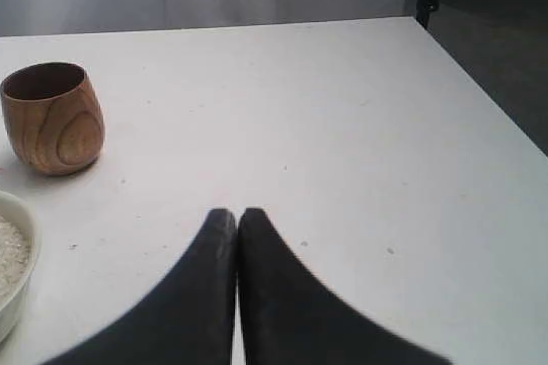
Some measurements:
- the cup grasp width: 7.2 centimetres.
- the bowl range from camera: 25.5 centimetres.
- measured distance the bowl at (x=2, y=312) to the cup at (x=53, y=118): 16.1 centimetres.
